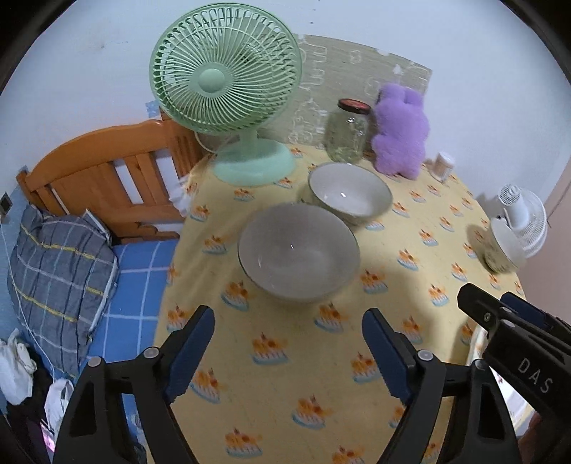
Which object lies further away from the lens, the point at (306,437) or the point at (294,122)?
It's the point at (294,122).
What distance is the point at (298,341) from the camera at? Answer in centimeters.
I'd say 23.3 centimetres.
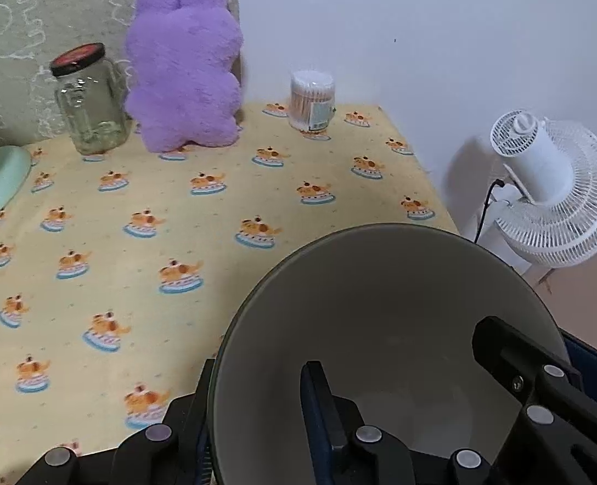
Which object lies further away from the lens, the point at (334,306) or the point at (479,57)?
It's the point at (479,57).
What distance is the point at (163,46) from the camera at? Answer in centimeters.
I'd say 29.9 centimetres.
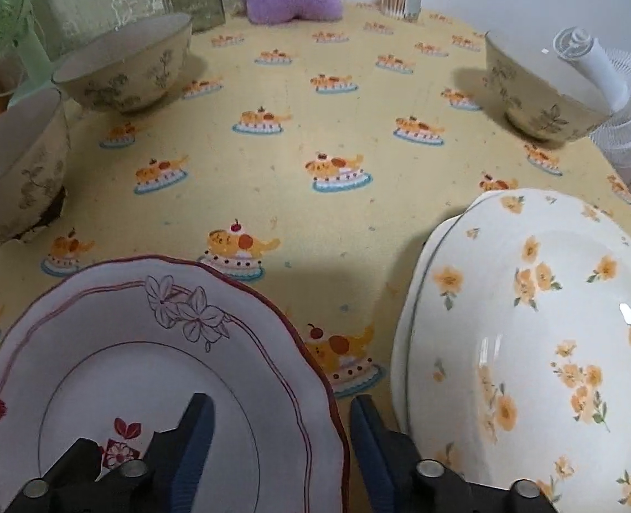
Which object lies further away from the lens, the point at (232,142) or the point at (142,351)?
It's the point at (232,142).
What distance is the point at (383,310) from the camera at? Answer in centimeters.
I'd say 15.8 centimetres.
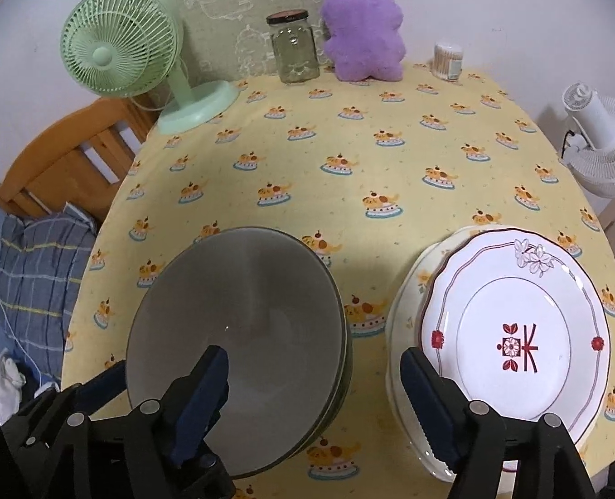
Which object lies further away from the lens, the point at (415,50) or the point at (401,438)?
It's the point at (415,50).
What distance is the point at (268,49) from the camera at? Answer in centimeters.
I'd say 46.1 centimetres.
